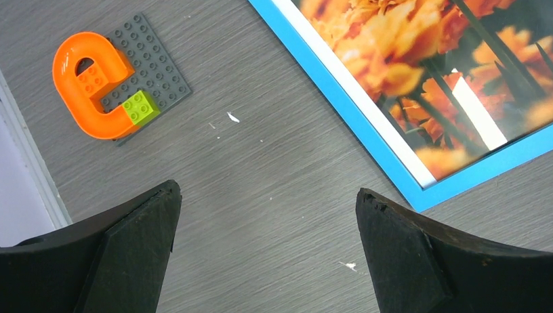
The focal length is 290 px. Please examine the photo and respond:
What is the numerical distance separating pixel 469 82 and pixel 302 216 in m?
0.25

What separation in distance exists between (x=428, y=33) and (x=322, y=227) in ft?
0.84

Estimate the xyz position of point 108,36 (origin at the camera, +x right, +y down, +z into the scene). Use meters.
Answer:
(-0.221, -0.157, 0.380)

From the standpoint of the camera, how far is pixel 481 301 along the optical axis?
0.06 m

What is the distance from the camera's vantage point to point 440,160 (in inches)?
13.14

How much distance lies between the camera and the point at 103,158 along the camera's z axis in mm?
396

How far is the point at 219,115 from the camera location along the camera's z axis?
1.228 ft

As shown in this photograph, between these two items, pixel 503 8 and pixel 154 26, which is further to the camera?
pixel 154 26

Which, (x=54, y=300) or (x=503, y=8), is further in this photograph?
(x=503, y=8)

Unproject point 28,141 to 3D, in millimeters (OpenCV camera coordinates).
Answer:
(-363, -22, 421)

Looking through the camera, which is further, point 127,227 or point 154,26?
point 154,26

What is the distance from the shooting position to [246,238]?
0.37 m

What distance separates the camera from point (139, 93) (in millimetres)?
358

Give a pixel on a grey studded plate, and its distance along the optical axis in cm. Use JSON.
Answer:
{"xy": [150, 57], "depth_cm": 37.6}

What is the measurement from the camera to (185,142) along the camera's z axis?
1.250ft

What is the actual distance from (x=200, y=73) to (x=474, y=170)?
34.6 cm

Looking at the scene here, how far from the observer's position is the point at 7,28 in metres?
0.41

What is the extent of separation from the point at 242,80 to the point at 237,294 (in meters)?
0.27
